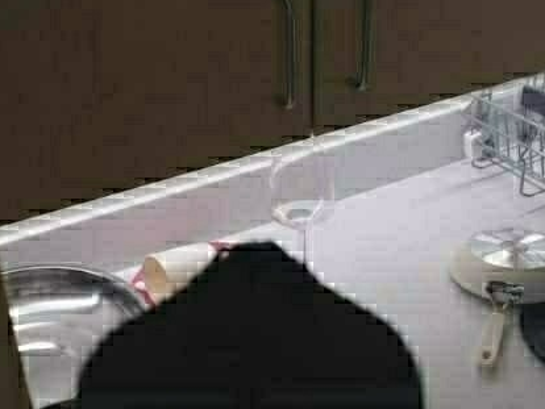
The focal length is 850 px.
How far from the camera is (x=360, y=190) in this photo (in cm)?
124.0

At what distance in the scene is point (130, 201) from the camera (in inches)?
42.46

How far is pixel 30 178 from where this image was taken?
64.6 centimetres

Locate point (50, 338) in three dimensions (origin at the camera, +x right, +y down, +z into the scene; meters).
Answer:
(-0.260, 0.158, 0.991)

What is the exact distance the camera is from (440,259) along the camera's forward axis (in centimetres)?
111.1

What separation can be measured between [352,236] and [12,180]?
24.03 inches

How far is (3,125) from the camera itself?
0.616m

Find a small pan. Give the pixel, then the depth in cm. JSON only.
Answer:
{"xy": [510, 266], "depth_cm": 104.6}

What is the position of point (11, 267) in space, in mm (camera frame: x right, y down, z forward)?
(-317, 77, 1029)

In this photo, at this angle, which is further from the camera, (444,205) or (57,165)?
(444,205)

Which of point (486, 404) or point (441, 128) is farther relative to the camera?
point (441, 128)

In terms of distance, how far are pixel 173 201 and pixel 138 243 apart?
71 millimetres

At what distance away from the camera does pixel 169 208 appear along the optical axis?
110.3 centimetres

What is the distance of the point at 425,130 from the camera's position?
1.234m

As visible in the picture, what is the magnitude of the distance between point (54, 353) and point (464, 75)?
21.75 inches

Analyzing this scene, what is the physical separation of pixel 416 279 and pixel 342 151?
21.7 cm

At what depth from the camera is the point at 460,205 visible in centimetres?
121.5

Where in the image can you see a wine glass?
(299, 196)

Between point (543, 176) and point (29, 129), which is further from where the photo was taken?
point (543, 176)
